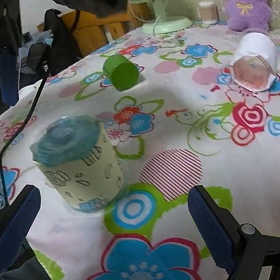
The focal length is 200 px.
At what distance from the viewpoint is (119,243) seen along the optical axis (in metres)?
0.144

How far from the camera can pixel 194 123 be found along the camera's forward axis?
22.6 cm

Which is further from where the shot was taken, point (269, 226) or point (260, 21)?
point (260, 21)

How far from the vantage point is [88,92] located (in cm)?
34.9

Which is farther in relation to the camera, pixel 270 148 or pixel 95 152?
pixel 270 148

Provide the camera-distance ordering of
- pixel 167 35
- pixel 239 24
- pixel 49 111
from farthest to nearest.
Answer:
pixel 167 35
pixel 239 24
pixel 49 111

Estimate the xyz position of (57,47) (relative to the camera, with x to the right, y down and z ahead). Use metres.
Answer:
(-0.430, -0.498, 0.910)

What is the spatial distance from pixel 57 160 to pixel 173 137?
13.0 centimetres

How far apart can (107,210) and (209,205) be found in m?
0.105

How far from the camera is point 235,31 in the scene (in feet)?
1.443

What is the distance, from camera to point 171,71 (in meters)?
0.332

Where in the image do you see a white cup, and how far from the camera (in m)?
[257,63], 0.210 m

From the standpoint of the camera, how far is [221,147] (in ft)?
0.626

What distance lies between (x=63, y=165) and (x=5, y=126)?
317 millimetres

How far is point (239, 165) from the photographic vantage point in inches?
6.68

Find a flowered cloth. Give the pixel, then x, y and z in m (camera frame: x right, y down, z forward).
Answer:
[228,171], at (0.082, 0.029, 0.170)

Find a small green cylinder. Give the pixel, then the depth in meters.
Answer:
(121, 72), 0.301 meters

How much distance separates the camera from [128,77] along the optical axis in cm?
31.1

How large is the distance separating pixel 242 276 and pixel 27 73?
48.47 inches

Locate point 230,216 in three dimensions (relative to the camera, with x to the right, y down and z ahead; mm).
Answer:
(44, 36, 83)
